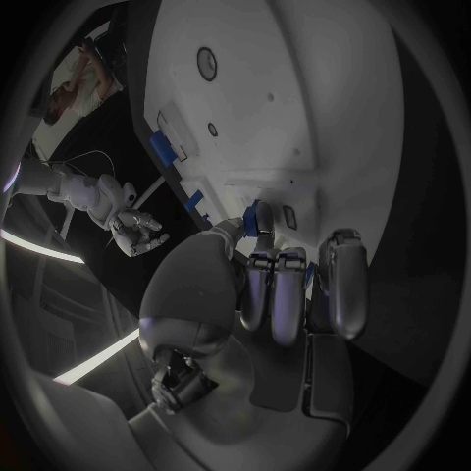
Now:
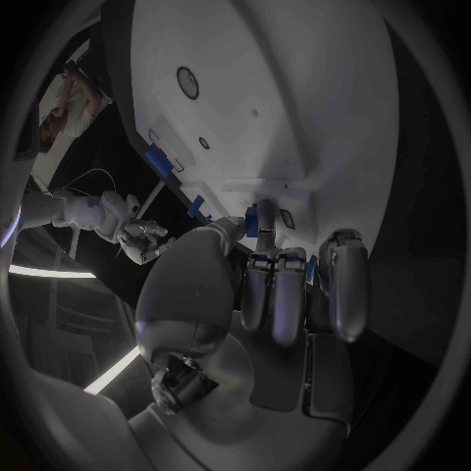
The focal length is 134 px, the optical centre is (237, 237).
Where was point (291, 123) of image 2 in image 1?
[305, 111]
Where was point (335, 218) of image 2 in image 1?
[339, 218]
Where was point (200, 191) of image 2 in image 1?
[200, 186]
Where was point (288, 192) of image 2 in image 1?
[294, 188]
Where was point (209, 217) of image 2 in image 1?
[206, 216]
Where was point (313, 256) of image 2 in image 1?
[311, 263]
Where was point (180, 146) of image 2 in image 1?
[186, 134]
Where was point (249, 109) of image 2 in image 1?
[265, 93]
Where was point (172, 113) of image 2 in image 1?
[184, 96]
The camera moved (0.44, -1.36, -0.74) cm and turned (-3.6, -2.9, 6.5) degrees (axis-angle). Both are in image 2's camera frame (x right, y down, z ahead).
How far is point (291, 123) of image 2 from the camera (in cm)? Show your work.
Same point in image 1: (305, 111)
Lens distortion: too large to triangulate
Depth by eye: about 5.5 cm
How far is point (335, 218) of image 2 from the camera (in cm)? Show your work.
Same point in image 1: (339, 218)
Lens distortion: too large to triangulate
Depth by eye: about 8.7 cm
